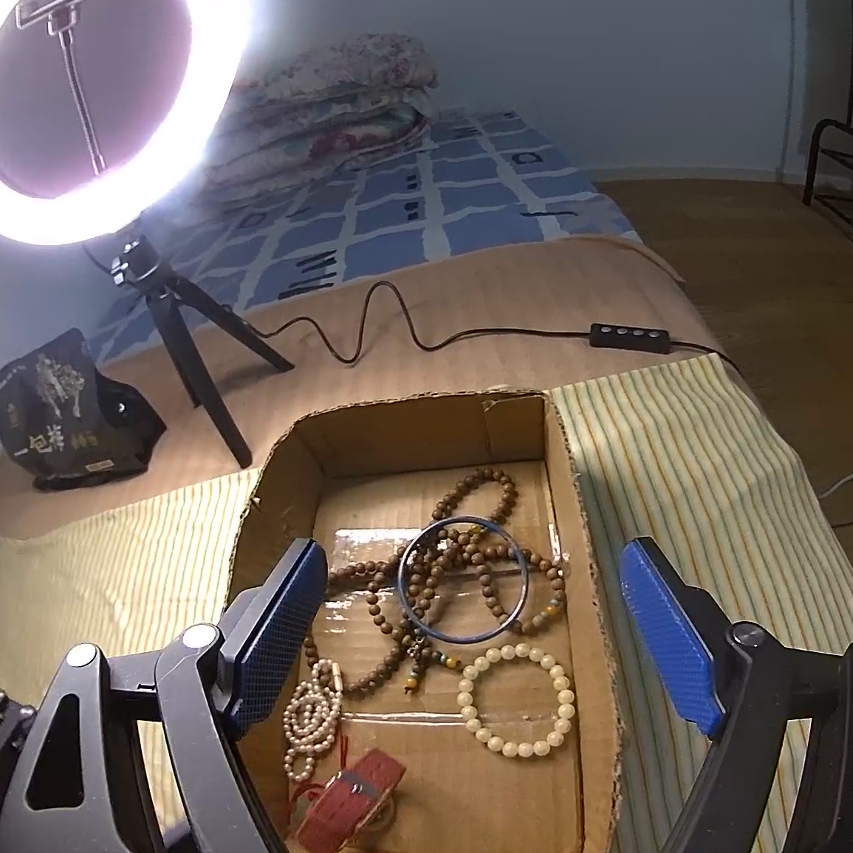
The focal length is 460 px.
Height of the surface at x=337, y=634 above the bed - 0 inches.
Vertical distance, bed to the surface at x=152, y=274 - 6 inches.
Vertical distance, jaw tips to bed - 5 inches.
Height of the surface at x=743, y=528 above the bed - 0 inches.
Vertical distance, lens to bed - 9 inches.
